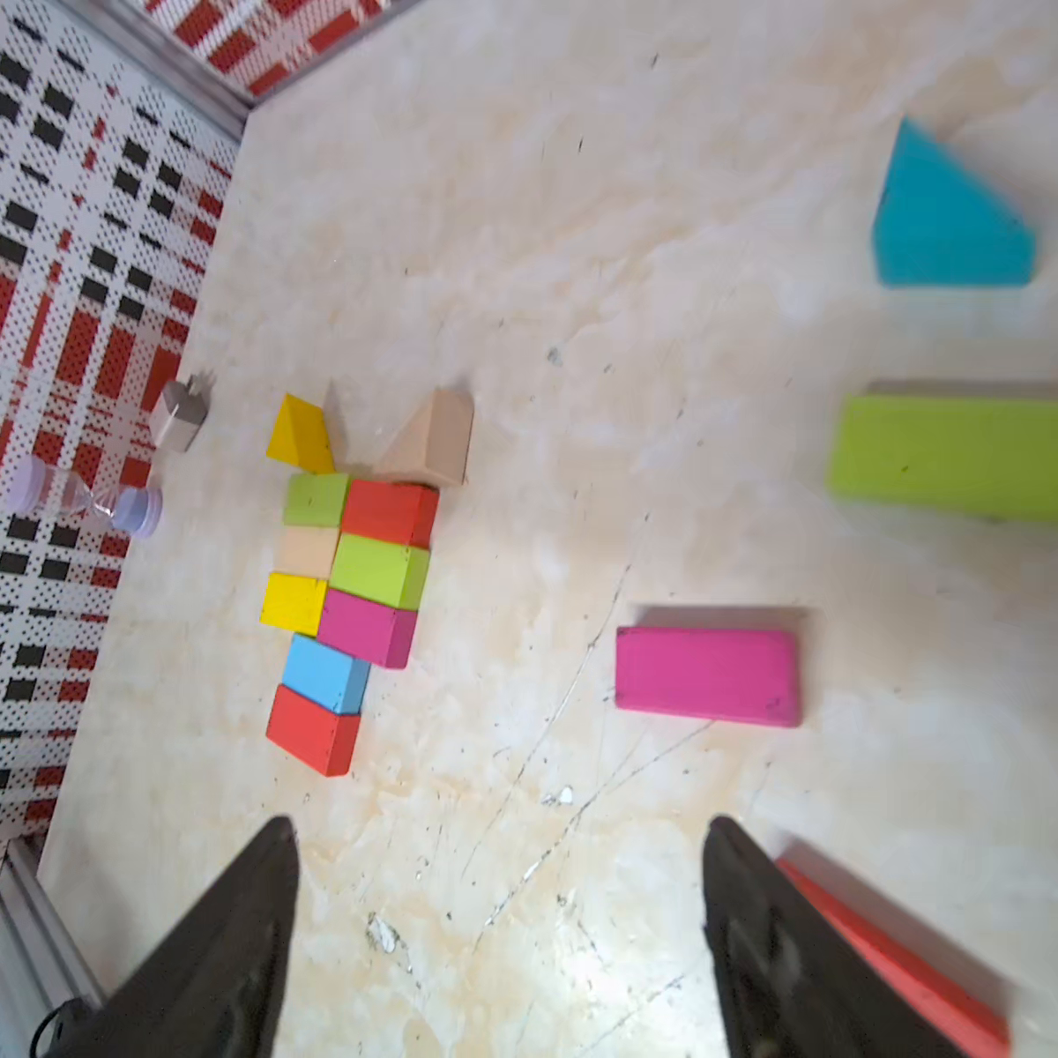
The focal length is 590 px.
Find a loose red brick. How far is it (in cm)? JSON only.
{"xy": [904, 953], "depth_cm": 16.2}
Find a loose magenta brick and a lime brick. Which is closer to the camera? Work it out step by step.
Loose magenta brick: pixel (706, 675), depth ~ 20.1 cm
Lime brick: pixel (963, 457), depth ~ 17.1 cm
Comparison: 17.1 < 20.1
Answer: lime brick
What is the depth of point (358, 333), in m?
0.40
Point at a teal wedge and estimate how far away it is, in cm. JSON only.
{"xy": [942, 220], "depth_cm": 17.5}
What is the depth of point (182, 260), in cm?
64.2
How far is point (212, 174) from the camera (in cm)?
65.5
